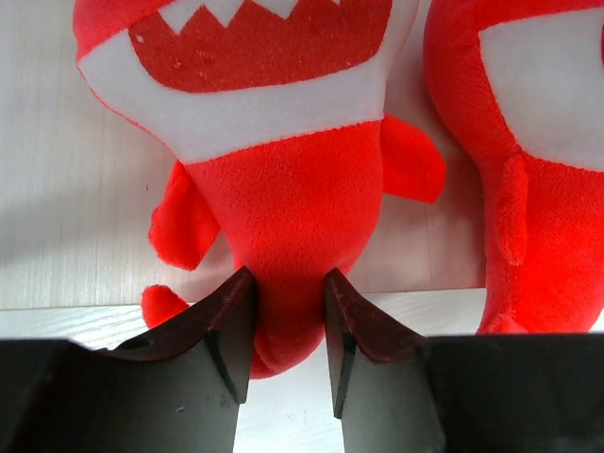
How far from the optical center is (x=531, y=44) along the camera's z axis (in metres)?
0.128

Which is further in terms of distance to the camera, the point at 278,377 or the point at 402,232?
the point at 278,377

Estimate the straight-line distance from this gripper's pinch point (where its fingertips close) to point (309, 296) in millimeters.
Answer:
16

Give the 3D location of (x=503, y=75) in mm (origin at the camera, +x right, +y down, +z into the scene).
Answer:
(74, -58, 135)

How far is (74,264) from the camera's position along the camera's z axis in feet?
0.564

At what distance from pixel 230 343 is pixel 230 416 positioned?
0.068 feet

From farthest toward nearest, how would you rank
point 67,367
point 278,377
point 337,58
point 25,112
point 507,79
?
point 278,377 → point 25,112 → point 507,79 → point 337,58 → point 67,367

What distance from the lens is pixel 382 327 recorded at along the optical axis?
84 mm

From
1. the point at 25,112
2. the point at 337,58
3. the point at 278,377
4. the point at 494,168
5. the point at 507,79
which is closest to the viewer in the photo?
the point at 337,58

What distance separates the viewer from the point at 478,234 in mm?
200

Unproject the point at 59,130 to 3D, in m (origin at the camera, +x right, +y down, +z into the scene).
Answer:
(-0.121, -0.050, 0.180)

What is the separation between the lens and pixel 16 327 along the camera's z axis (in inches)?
8.71

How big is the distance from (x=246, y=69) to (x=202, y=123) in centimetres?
2.1

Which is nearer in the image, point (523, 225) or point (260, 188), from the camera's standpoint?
point (260, 188)

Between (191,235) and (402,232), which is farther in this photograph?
(402,232)

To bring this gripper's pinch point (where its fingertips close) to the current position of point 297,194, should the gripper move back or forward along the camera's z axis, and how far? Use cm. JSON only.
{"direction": "back", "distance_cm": 2.6}

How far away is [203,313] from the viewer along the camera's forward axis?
9.4 cm

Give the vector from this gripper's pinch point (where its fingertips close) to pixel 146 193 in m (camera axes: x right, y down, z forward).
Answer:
(-0.072, -0.035, 0.032)

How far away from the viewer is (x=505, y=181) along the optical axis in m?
0.146

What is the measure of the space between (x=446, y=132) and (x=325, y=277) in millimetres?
126

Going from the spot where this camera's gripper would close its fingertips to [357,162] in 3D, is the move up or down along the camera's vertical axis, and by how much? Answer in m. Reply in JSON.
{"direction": "up", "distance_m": 0.040}

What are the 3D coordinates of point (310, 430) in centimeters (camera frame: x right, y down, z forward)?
(0.3, 12.7, 23.4)

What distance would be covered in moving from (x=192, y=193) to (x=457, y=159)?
0.477ft

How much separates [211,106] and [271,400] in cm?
18.9

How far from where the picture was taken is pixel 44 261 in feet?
0.559

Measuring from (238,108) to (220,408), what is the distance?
0.084 metres

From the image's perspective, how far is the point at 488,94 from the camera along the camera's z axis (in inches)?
5.59
